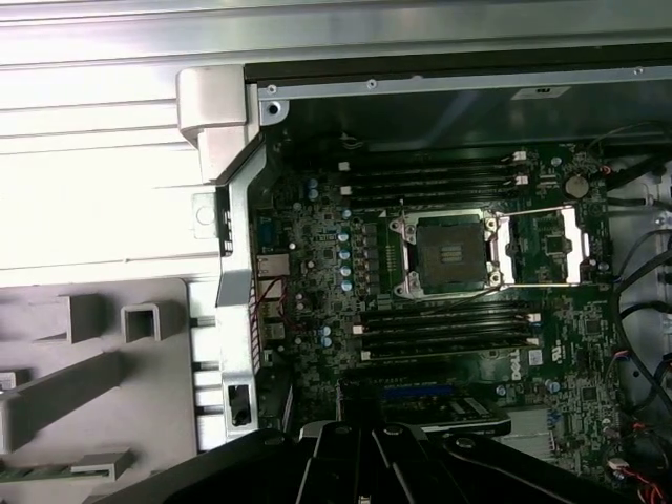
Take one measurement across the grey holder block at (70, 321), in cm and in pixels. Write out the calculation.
True span ≈ 3.6 cm
Edge pixels: (70, 296), (70, 342)
Apparent span = 342 - 296 = 46 px
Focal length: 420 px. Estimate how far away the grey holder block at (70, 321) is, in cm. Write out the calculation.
Distance from the camera = focal length · true span / apparent span = 420 · 3.6 / 46 = 32.9 cm
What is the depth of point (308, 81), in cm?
20.7
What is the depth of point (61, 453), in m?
0.361
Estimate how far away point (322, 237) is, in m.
0.356
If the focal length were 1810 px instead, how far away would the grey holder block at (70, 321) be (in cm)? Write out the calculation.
Distance from the camera = focal length · true span / apparent span = 1810 · 3.6 / 46 = 141.7 cm
